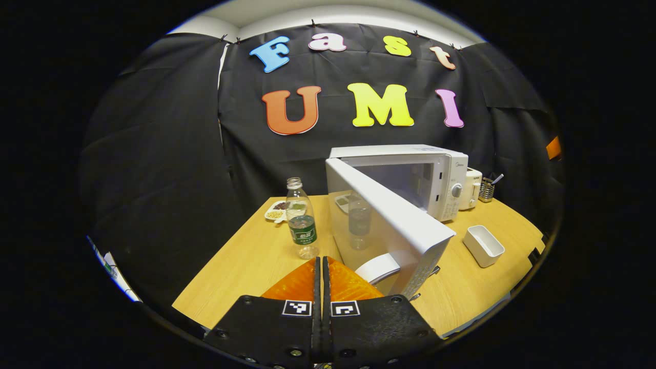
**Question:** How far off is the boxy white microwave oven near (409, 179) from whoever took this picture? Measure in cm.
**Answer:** 53.0 centimetres

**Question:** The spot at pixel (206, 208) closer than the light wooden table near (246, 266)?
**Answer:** nope

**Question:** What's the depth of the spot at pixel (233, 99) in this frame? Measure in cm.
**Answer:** 63.5 centimetres

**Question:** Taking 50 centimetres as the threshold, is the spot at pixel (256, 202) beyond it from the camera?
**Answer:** yep

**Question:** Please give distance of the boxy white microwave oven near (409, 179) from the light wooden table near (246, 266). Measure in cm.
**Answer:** 59.0 centimetres

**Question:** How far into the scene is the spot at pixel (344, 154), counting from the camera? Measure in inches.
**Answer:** 15.8 inches

